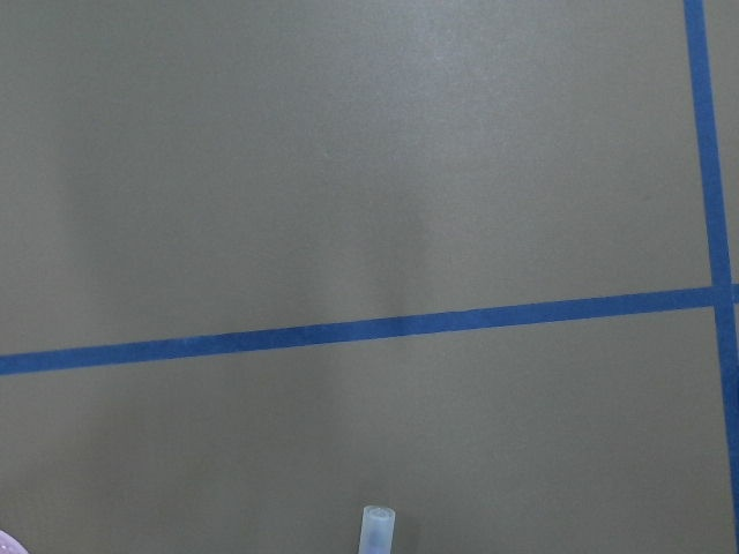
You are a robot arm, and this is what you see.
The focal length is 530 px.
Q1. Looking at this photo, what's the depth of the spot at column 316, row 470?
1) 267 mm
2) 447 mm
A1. 1)

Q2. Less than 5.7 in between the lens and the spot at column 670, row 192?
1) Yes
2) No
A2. 2)

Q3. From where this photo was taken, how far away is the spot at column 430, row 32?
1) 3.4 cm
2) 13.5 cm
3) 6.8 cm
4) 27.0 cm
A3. 4)

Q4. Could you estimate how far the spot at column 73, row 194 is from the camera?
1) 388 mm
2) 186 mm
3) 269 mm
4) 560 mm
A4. 3)

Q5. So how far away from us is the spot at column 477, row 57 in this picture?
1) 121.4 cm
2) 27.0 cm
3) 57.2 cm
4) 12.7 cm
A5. 2)

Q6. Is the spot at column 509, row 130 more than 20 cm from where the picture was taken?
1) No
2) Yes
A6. 2)

